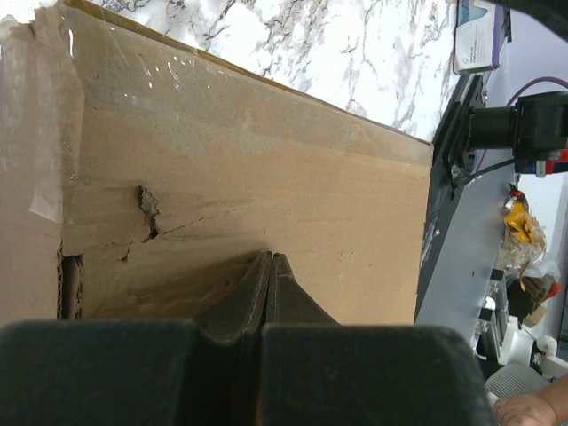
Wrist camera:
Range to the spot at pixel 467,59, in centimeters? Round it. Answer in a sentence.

The estimated depth of the spot at pixel 467,59 from the camera is 47 cm.

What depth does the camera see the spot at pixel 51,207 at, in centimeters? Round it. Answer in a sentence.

Measured from the camera, the spot at pixel 51,207 is 9 cm away.

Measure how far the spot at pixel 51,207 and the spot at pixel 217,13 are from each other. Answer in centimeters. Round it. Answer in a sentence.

As the crow flies, the spot at pixel 51,207 to the spot at pixel 217,13 is 15 cm.

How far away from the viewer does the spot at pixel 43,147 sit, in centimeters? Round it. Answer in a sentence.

The depth of the spot at pixel 43,147 is 9 cm.

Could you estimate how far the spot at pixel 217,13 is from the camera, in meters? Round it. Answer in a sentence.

Relative to the camera, the spot at pixel 217,13 sits at a depth of 0.18 m.

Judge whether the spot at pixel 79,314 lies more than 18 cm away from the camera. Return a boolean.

False

